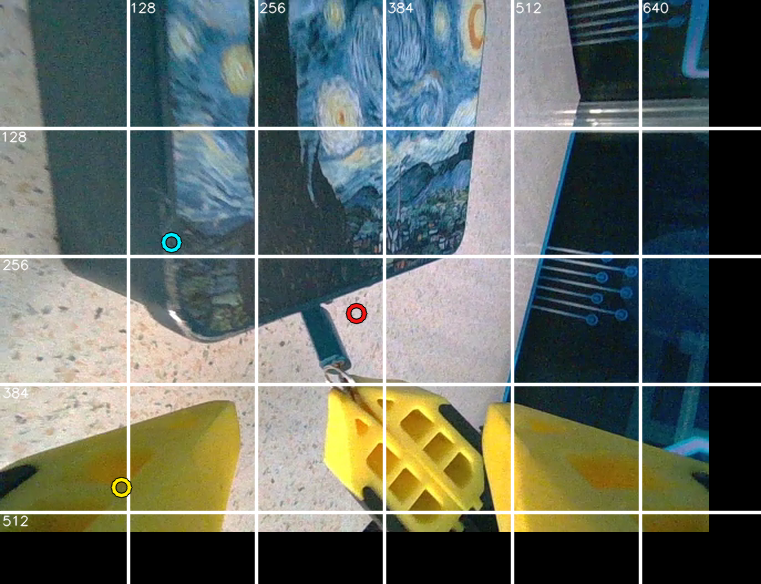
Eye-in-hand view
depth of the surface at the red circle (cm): 30.1
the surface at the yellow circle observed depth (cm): 5.9
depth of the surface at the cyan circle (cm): 9.9
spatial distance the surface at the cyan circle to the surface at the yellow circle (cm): 5.5
